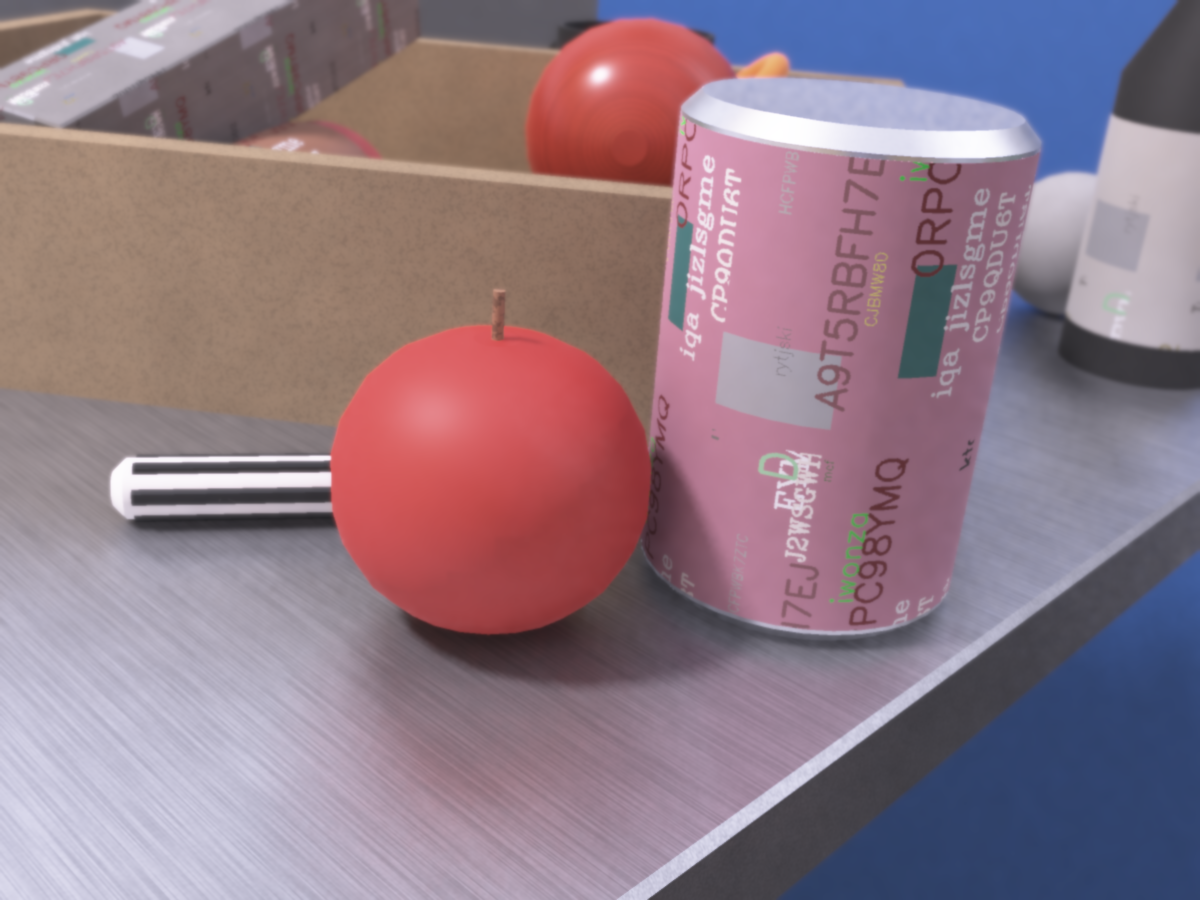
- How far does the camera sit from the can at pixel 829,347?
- around 9.6 inches
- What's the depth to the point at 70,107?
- around 14.4 inches
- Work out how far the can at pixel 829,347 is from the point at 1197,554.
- around 29.3 inches
